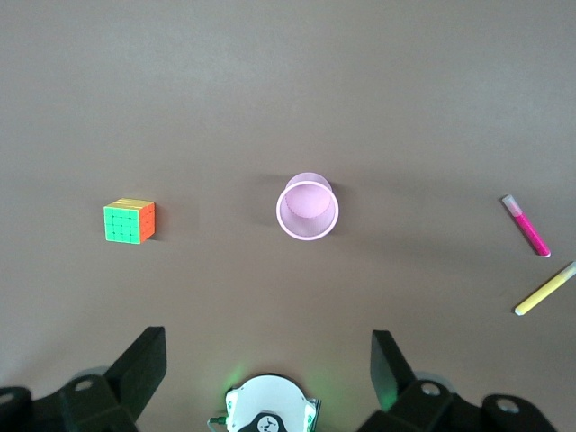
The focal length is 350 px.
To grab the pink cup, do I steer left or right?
right

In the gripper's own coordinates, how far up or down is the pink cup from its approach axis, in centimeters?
4.5 cm up

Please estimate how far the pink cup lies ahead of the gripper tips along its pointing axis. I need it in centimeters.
43.3 cm

